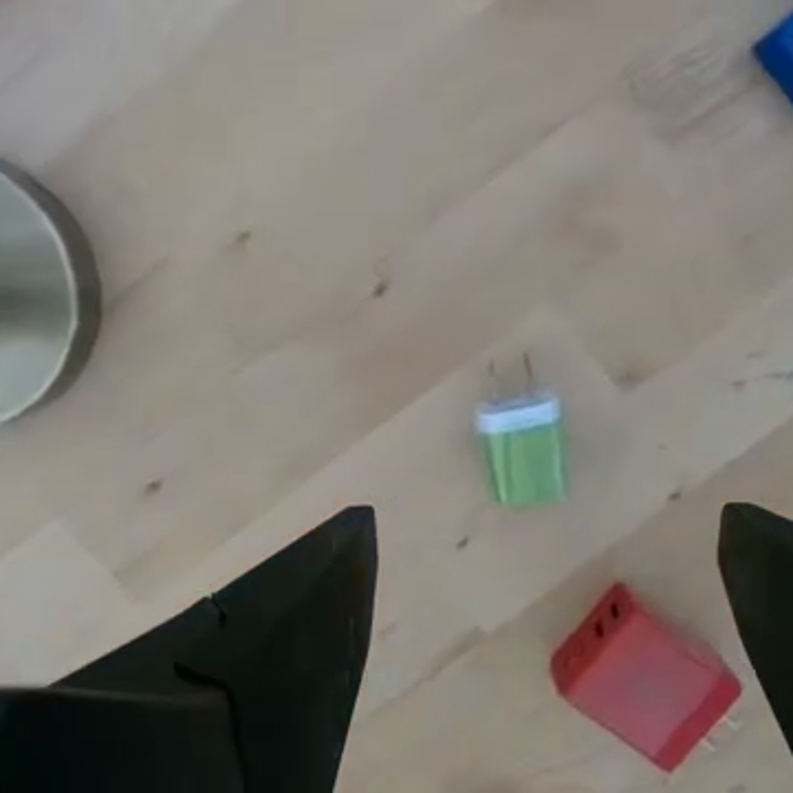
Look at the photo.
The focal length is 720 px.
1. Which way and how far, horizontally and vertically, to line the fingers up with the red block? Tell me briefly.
Move the gripper 5 cm to the right and 12 cm down.
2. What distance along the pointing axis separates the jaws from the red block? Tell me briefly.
The red block: 11 cm.
